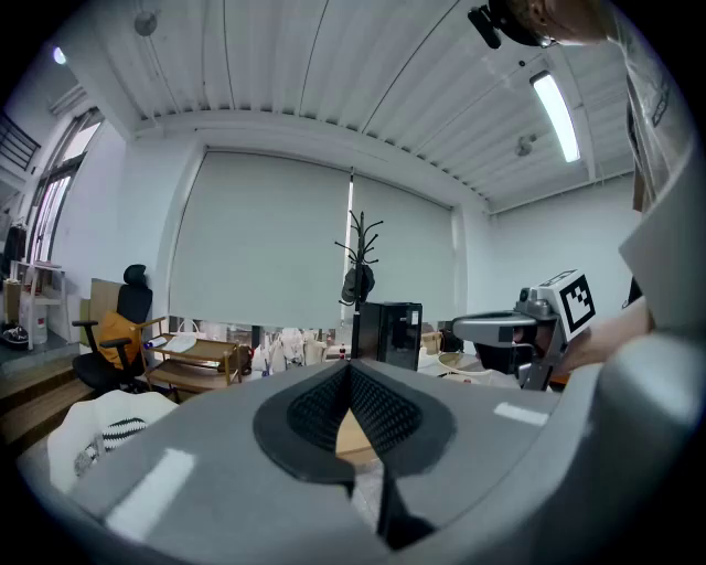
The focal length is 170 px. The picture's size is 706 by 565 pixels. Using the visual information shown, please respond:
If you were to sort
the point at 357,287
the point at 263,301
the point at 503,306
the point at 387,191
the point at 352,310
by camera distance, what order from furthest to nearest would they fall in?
1. the point at 503,306
2. the point at 387,191
3. the point at 352,310
4. the point at 263,301
5. the point at 357,287

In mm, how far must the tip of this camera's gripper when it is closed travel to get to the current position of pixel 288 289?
1528

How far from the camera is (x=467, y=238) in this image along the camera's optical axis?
2.193 metres

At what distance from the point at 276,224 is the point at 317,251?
48.6cm

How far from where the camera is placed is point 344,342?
1883 mm

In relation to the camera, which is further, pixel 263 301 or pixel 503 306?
pixel 503 306

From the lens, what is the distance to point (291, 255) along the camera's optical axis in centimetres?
155.4

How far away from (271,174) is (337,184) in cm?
73.2

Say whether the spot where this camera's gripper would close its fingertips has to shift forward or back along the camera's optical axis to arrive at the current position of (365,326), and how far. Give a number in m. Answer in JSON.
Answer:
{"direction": "forward", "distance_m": 1.167}

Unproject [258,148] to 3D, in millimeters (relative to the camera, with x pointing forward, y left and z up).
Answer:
(1456, 1026, 1482)

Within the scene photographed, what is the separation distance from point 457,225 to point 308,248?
7.634ft

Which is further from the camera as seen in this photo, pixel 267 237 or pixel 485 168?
pixel 485 168

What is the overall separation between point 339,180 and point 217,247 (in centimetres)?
148.8

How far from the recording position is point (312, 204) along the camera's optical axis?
5.438ft

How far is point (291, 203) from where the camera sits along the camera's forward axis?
5.194 feet

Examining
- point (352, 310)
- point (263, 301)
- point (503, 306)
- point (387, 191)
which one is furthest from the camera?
point (503, 306)

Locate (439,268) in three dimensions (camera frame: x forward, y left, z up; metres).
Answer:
(2.187, -1.278, 0.147)

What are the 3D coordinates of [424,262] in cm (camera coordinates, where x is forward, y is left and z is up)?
(209.0, -99.1, 22.6)

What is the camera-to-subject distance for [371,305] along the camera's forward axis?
1264 millimetres

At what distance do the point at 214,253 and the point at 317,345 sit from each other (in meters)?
1.292

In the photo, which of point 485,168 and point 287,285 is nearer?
point 287,285

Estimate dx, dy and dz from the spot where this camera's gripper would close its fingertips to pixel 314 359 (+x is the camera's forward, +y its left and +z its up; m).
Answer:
(1.256, 0.312, -0.654)

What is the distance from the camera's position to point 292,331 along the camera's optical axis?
1794 mm

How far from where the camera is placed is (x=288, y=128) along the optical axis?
1300 millimetres

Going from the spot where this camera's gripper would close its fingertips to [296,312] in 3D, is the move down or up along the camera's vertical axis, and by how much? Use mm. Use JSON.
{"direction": "down", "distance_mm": 269}

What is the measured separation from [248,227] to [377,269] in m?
1.410

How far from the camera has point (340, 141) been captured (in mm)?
1511
